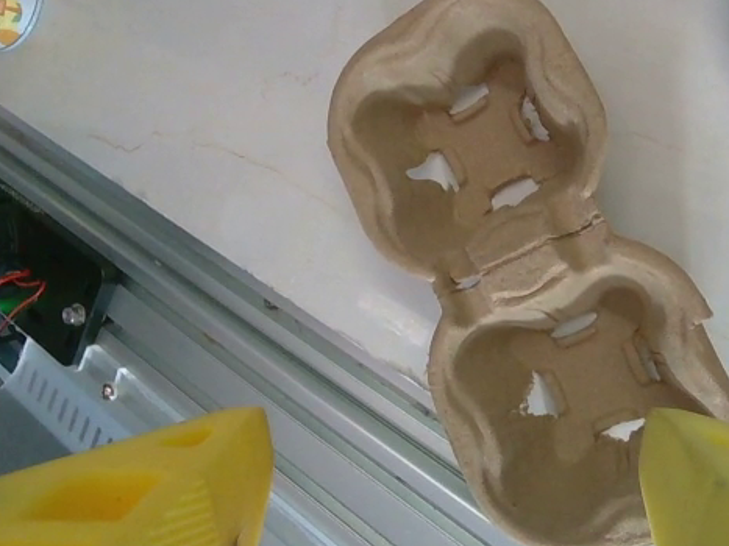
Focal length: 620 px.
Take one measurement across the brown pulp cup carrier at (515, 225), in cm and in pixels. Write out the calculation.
Actual size ≈ 21.1 cm
Edges: (423, 2), (648, 542)
Size in the image = √((648 - 423)² + (542 - 2)²) = 585 px
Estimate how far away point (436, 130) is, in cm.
27.8
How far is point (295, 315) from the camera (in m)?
0.314
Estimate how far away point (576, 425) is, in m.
0.253
